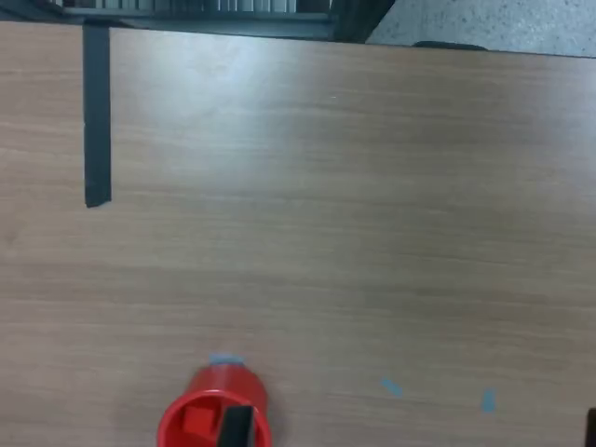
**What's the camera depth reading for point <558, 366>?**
About 54.2 cm.

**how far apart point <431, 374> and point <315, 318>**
About 12.4 cm.

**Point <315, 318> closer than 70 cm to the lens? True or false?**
True.

